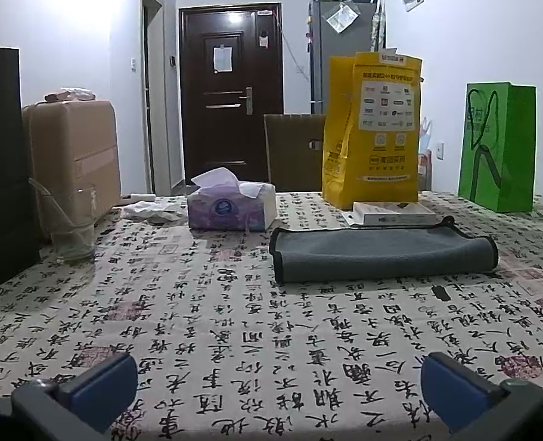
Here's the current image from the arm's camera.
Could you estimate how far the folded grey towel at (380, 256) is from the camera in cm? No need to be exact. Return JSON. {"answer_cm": 53}
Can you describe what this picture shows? A table with a patterned cloth holds a folded dark-trimmed grey cloth, a pack of tissues, bags and other items, with a door and pale walls behind it and gripper fingers at the bottom edge.
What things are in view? A patterned tablecloth, a grey cloth, a tissue pack, a yellow bag, a green bag, a clear cup, a tan case, a door and two gripper fingers.
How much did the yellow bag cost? I can't tell its price from the photo.
